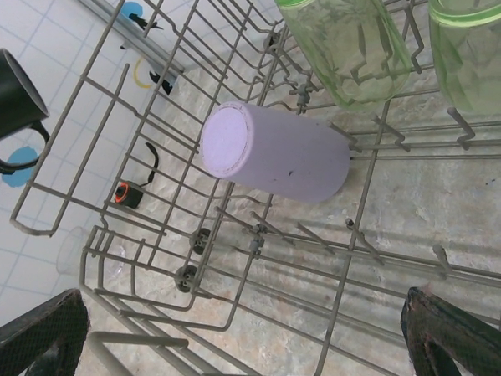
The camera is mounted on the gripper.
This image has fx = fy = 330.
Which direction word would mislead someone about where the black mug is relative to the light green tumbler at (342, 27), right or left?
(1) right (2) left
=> 1
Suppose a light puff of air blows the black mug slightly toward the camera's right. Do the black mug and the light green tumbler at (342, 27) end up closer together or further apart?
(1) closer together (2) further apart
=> 1
